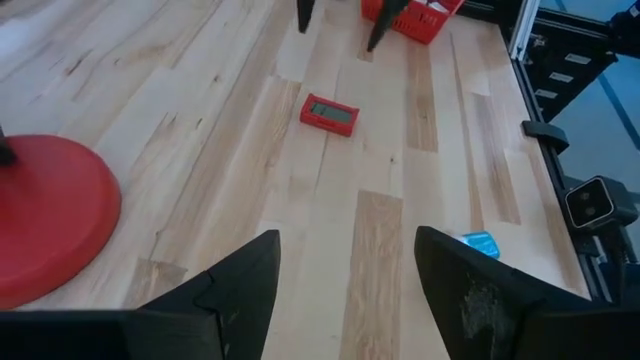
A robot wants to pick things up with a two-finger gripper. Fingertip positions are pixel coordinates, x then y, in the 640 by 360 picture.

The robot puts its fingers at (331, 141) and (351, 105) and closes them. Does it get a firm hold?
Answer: Yes

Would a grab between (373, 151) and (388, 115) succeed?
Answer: No

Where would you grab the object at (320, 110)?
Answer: [[297, 109], [361, 124]]

